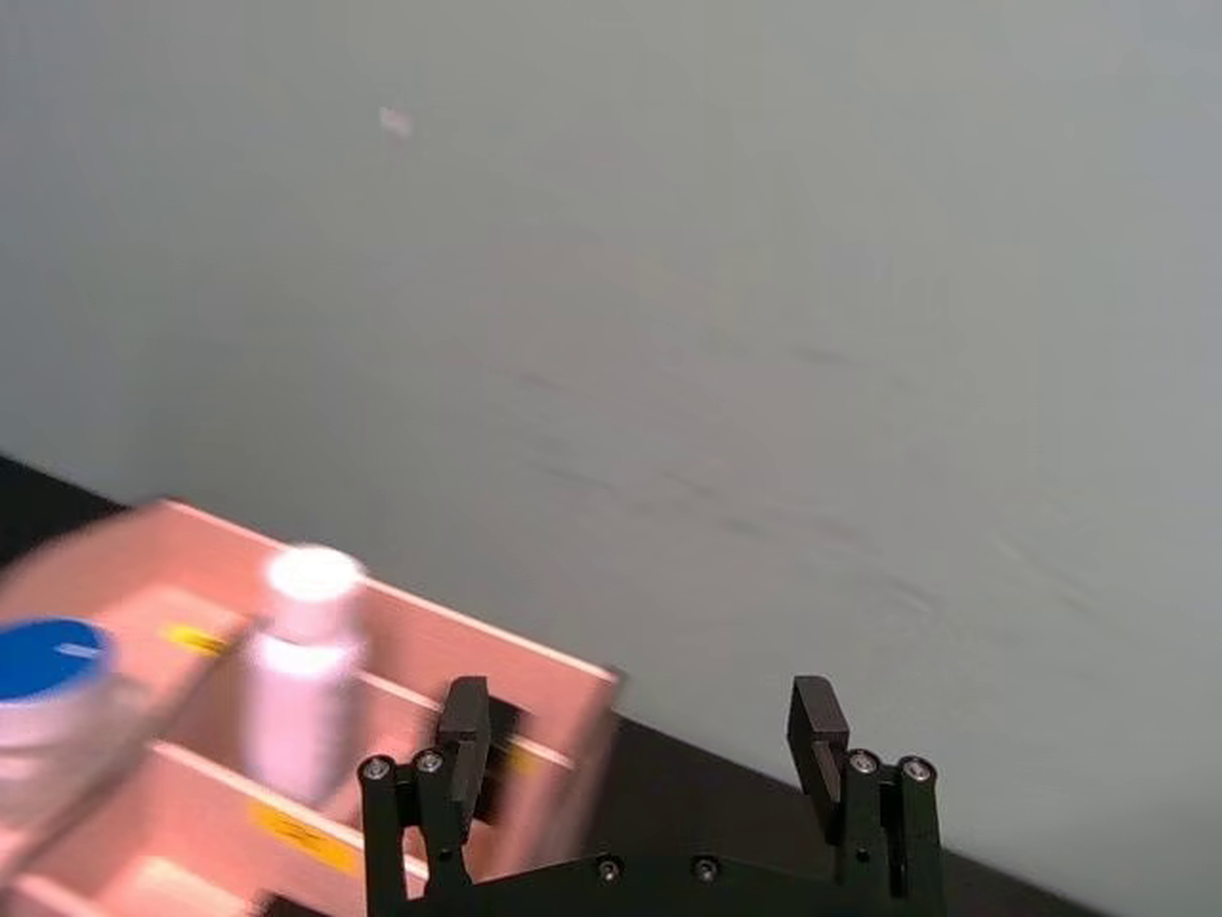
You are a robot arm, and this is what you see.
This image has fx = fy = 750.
Any idea how wide the white cap at 316,581 is? Measure in cm. Digits only.
Answer:
3.3
Tell me the distance between the camera and the blue lid at 48,654. Measure in cm. Digits only.
Answer:
28.4
how far away is the blue lid at 48,654 from the white cap at 316,581
Measure in cm. Digits only.
Answer:
10.4
